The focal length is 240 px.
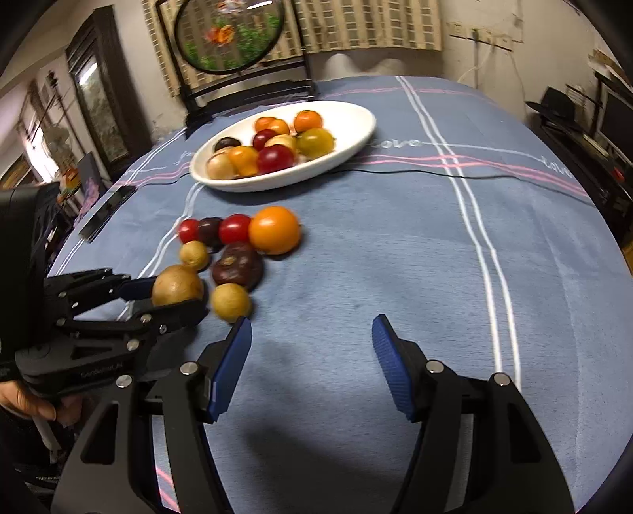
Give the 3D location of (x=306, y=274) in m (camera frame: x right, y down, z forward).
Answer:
(-0.005, 0.012, 0.172)

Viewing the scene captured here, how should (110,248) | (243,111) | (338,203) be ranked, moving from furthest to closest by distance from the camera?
(243,111), (110,248), (338,203)

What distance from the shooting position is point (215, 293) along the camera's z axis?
149 millimetres

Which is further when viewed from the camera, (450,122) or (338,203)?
(450,122)

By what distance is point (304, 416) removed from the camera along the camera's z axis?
0.111 m

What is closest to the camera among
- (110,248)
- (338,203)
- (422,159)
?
(338,203)

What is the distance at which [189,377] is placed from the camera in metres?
0.067

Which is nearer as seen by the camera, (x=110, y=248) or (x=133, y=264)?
(x=133, y=264)

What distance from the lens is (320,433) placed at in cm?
10.3

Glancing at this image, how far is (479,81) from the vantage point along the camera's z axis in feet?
2.279

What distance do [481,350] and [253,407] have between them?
5.33 inches

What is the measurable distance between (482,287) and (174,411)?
17.5 centimetres

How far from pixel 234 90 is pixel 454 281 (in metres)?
1.406

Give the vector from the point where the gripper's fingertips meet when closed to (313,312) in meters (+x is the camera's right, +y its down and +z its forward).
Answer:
(-0.001, -0.002, 0.023)

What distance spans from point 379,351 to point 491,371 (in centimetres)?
7.2

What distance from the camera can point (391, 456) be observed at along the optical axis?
0.086 meters

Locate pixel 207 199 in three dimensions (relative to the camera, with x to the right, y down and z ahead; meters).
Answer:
(-0.126, -0.071, 0.266)

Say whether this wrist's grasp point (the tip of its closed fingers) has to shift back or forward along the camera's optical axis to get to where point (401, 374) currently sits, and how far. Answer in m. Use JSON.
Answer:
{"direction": "back", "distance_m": 0.054}

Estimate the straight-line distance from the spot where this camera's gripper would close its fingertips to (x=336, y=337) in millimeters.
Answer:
18

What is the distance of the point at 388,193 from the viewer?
210mm

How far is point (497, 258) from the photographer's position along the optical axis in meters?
0.143

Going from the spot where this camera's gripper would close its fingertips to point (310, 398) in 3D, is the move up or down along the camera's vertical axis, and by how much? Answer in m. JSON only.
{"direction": "down", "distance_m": 0.040}

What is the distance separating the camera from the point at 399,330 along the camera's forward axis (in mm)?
131

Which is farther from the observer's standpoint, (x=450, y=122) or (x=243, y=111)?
(x=243, y=111)

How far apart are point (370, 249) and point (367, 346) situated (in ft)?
0.238

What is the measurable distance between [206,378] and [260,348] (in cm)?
7.5

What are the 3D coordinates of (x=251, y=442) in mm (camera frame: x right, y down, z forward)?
(-34, 102, 103)
